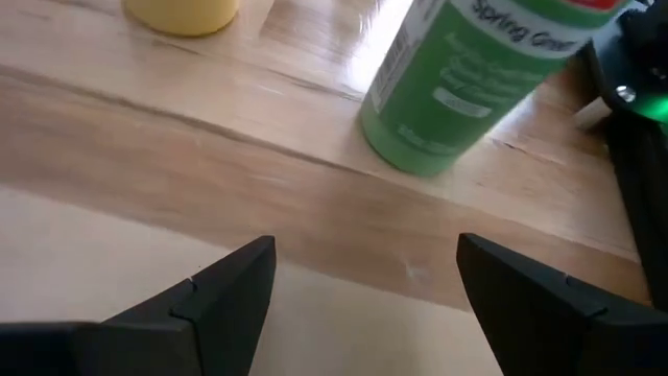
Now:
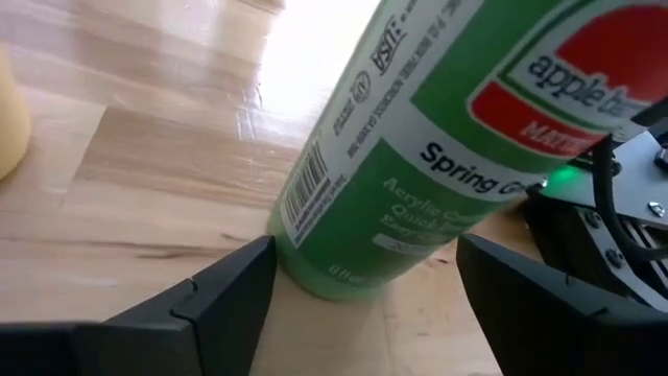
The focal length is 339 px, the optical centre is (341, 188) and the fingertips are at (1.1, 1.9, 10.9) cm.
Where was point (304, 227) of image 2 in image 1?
[385, 93]
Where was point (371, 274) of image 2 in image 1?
[432, 137]
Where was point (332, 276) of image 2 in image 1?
[399, 137]
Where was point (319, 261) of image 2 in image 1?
[391, 124]
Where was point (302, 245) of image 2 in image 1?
[381, 111]
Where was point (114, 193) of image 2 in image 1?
[279, 46]
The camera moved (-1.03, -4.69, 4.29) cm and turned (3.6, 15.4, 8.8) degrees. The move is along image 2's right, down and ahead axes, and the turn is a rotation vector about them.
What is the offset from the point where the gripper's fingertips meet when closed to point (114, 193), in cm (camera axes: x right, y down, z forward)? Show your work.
Same point in image 1: (279, 46)
Lens distortion: small
Without the rotation = (279, 46) rotated by (-3.6, -15.4, -8.8) degrees = (159, 77)
Disparity in y = 77 - 193 = -116 px
Pixels from centre = 77 - 188 = -111 px
Depth = (focal length * move down - pixels from centre * move ahead) / disparity = (339 * (-4.69) - (-111) * 4.29) / (-116) = (-1589.91 - (-476.19)) / (-116) = -1113.72 / (-116) = 9.6 cm
Right of the camera = (x - centre x) * depth / focal length = (114 - 341) * 9.6 / 339 = -6.4 cm
Down from the camera = (y - centre y) * depth / focal length = (193 - 188) * 9.6 / 339 = 0.1 cm
From the fingertips = (right, down, depth) - fingertips = (-6.4, 0.1, 9.6) - (1.1, 1.9, 10.9) = (-7.5, -1.8, -1.3) cm
Would the fingertips close on that exact spot? no
